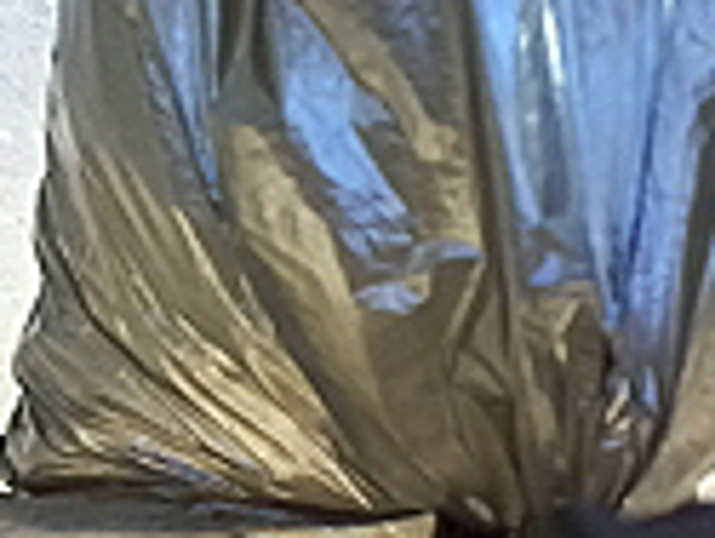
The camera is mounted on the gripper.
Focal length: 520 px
<question>Which object has the greater depth, the spot at pixel [609, 329] or the spot at pixel [254, 443]?</question>
<answer>the spot at pixel [254, 443]</answer>
<question>what is distance of the spot at pixel [271, 357] to the camera
Measure in centimeters.</question>
<answer>Depth: 13.2 cm.</answer>
<question>the depth at the spot at pixel [260, 374] in centimeters?</question>
<answer>Depth: 13.4 cm.</answer>
<question>How far off is the spot at pixel [277, 340] from the spot at pixel [466, 248] in centimeters?</question>
<answer>5.2 cm</answer>
<question>Tell me how far it is between the spot at pixel [609, 329] and the spot at pixel [271, 357]. Measure in centimeters.</question>
<answer>I get 8.2 cm.</answer>
<question>How much distance lies between the spot at pixel [260, 374] and the spot at pixel [511, 346], point to point in centimeters?</question>
<answer>It comes to 6.3 cm.</answer>
